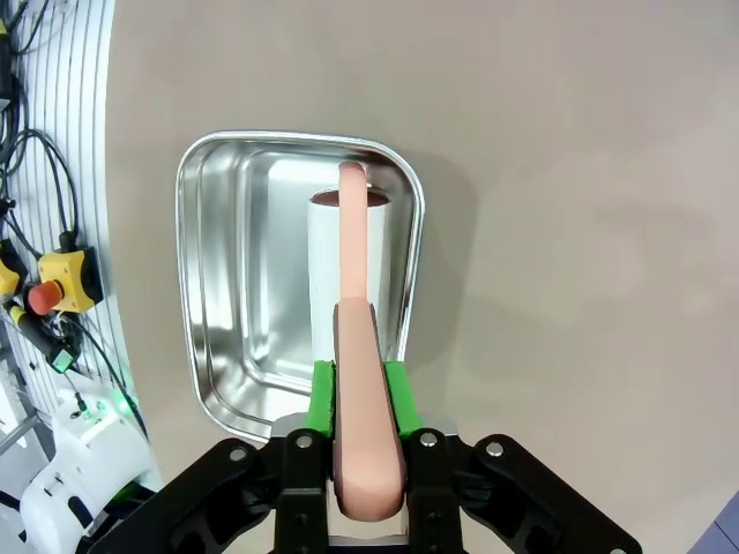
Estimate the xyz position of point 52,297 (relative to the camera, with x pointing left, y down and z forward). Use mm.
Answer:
(404, 17, 423)

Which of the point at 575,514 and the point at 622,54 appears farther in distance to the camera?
the point at 622,54

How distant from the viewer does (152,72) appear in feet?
0.770

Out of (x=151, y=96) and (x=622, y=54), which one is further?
(x=151, y=96)

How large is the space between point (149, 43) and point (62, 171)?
0.349 meters

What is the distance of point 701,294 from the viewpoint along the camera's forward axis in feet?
0.689

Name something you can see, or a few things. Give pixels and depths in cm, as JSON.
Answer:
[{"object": "white block", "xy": [329, 277], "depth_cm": 20.6}, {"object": "pan", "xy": [231, 266], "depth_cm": 25.6}, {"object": "handle", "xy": [358, 347], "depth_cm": 15.1}]

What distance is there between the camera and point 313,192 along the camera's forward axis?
0.242 meters

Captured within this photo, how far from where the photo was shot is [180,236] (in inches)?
8.10

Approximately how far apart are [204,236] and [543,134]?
0.650 ft

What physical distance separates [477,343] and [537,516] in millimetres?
170

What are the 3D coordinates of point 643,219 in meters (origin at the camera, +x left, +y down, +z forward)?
(-0.158, -0.037, 0.206)

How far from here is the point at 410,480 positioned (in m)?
0.097

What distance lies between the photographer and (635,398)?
0.800 ft

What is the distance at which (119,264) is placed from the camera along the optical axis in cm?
29.4

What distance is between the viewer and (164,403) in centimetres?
33.8

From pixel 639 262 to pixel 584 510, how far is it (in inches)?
7.27

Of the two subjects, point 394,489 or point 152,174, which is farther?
point 152,174
